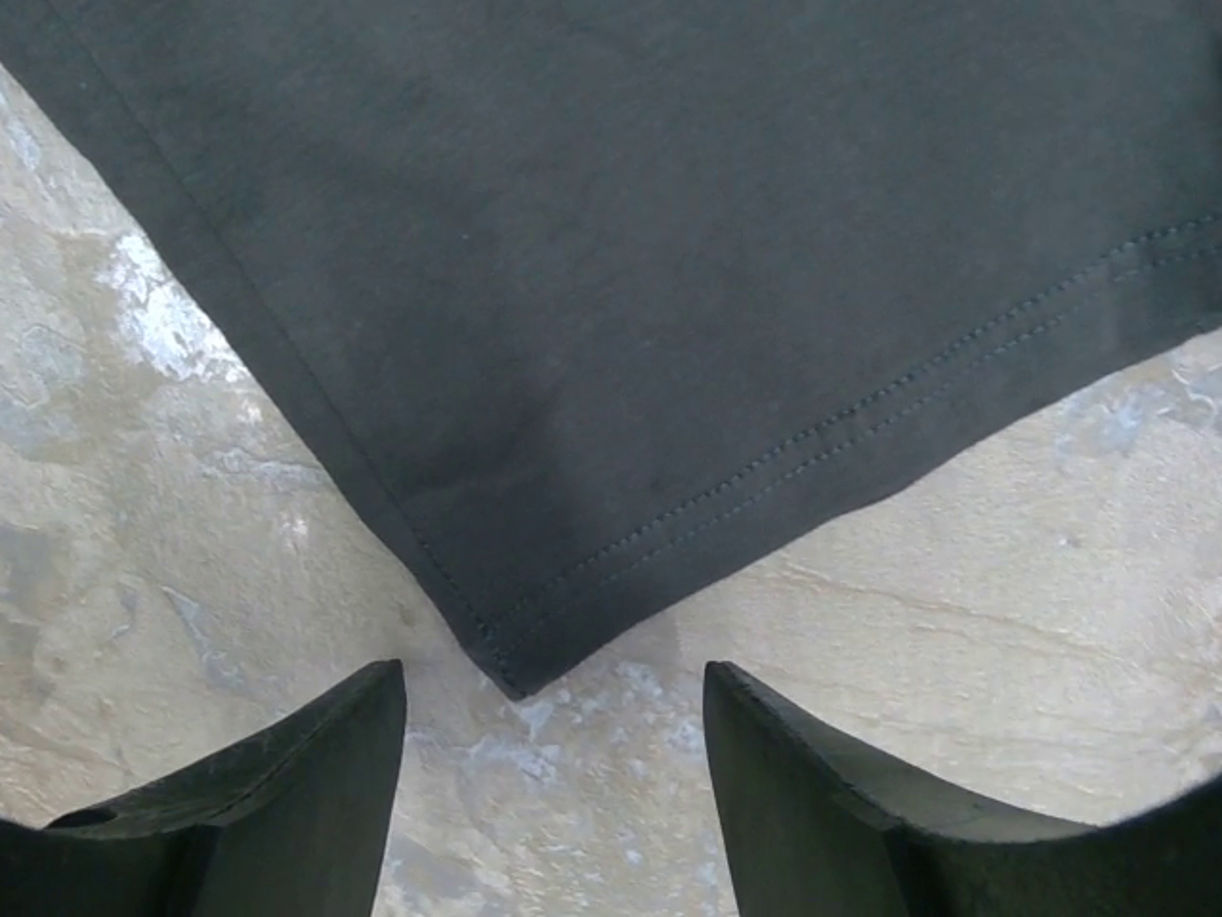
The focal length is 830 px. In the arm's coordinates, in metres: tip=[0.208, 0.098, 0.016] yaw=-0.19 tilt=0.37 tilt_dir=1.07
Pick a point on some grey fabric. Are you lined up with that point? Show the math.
Grey fabric: pixel (648, 262)
Spot straight below the gripper: (545, 643)
Offset right in the image ≈ 0.017 m
Offset up in the image ≈ 0.069 m
Image right, in the arm's axes = (cos(yaw), sin(yaw)) = (cos(-0.19), sin(-0.19)) = (0.982, -0.189)
Image up, in the arm's axes = (-sin(yaw), cos(yaw)) = (0.189, 0.982)
Move = offset right × image right + offset up × image up = 0.017 × (0.982, -0.189) + 0.069 × (0.189, 0.982) = (0.030, 0.065) m
New position = tip + move = (0.208, 0.098) + (0.030, 0.065) = (0.238, 0.163) m
Length of the move = √(0.030² + 0.065²) = 0.072 m
Lined up (within 0.02 m)? 0.072 ≥ 0.02, so no
